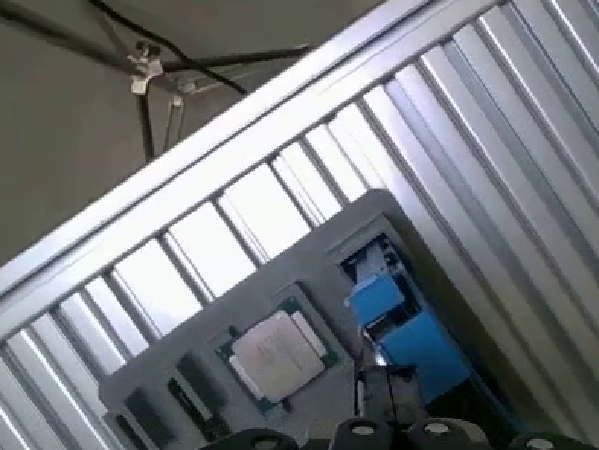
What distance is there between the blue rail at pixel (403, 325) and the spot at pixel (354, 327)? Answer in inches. 6.0
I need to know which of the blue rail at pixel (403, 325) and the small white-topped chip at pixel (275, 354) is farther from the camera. small white-topped chip
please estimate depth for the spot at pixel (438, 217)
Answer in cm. 34.2
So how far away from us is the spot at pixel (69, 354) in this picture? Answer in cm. 36.7
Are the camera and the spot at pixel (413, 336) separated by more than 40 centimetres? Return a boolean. False
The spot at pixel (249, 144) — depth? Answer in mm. 347
